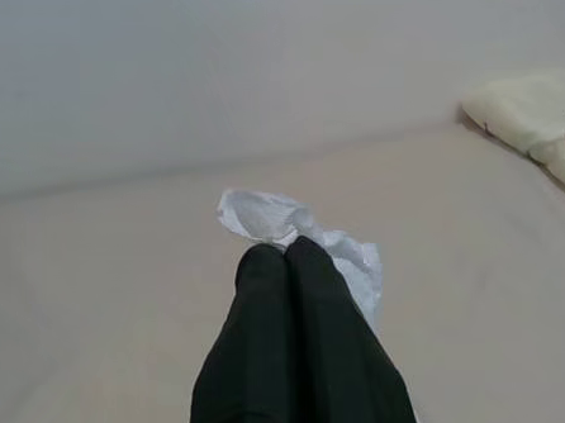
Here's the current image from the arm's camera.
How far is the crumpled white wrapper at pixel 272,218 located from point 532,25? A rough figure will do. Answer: 39in
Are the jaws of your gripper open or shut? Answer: Shut, or nearly so
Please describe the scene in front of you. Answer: My dark gripper reaches up from the bottom of the view towards a thin, wrinkled white piece of material lying on a pale beige surface. A plain, light grey wall runs along the back, and a cream-coloured, soft-looking object sits at the right edge.
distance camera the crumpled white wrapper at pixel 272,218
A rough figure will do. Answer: 5in
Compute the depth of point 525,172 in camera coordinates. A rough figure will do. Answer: 33in
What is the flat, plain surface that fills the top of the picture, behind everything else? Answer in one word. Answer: Wall
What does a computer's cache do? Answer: It keeps recently or often used data close at hand so that it can be fetched more quickly.
